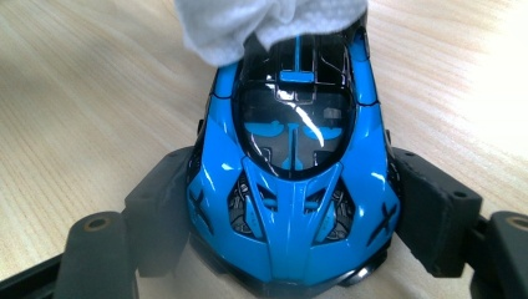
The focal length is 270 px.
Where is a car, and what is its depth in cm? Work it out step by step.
Position in the image: (292, 187)
Opposite edges: (187, 181), (390, 148)
Size in the image = √((390 − 187)² + (181 − 148)²) = 206 px
Physical size ≈ 5.8 cm
Distance from the camera = focal length × physical size ÷ size in the image = 270 × 5.8 ÷ 206 = 7.6 cm
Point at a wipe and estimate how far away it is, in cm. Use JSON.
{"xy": [221, 21], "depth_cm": 8.5}
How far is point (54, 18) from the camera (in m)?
0.166
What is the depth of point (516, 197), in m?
0.104
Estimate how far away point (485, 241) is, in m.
0.058
